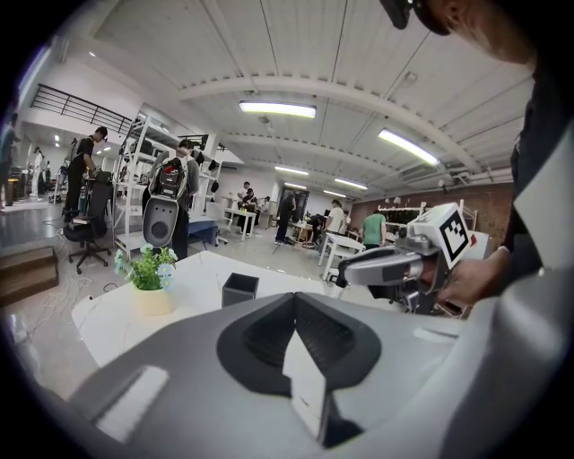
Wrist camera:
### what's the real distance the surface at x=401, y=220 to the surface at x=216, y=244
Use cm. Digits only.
453

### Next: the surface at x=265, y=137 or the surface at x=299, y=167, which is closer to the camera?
surface at x=265, y=137

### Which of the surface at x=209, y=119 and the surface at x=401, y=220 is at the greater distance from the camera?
surface at x=401, y=220

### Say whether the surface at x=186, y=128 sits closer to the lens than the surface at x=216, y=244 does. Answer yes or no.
No

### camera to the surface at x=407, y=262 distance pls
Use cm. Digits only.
13

